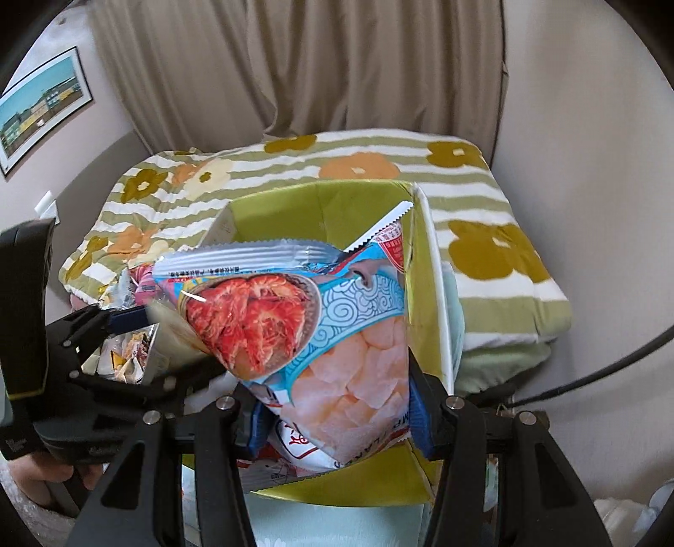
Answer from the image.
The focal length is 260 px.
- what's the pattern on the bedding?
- it has green and white stripes with big flowers on top.
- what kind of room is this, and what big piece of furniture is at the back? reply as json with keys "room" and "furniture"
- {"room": "bedroom", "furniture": "bed"}
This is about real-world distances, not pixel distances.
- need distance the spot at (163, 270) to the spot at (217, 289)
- 0.026 meters
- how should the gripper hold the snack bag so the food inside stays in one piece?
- gently, without squeezing hard
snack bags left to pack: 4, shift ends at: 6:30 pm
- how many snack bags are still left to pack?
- 4 bags
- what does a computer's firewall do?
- blocks unwanted network traffic
